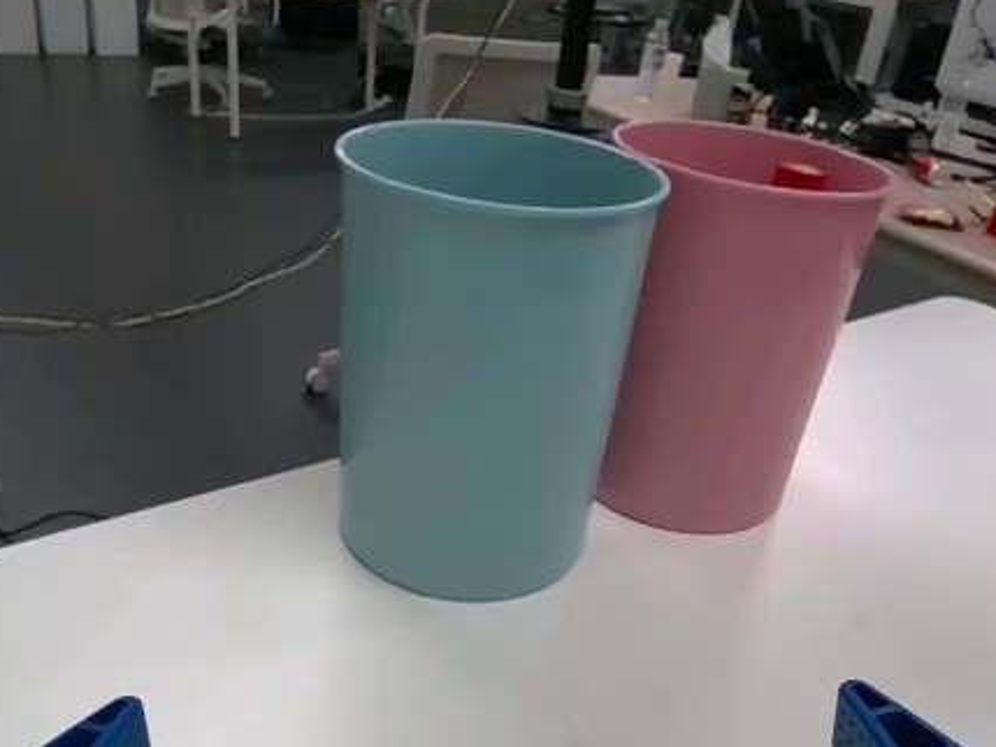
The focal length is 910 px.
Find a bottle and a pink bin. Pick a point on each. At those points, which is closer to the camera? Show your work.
Bottle: at (655, 45), depth ≈ 249.7 cm
Pink bin: at (737, 318), depth ≈ 49.5 cm
Compare the depths: 49.5 < 249.7
Closer to the camera: pink bin
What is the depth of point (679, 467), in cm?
55.2
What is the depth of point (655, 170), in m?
0.45
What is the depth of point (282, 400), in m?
2.35
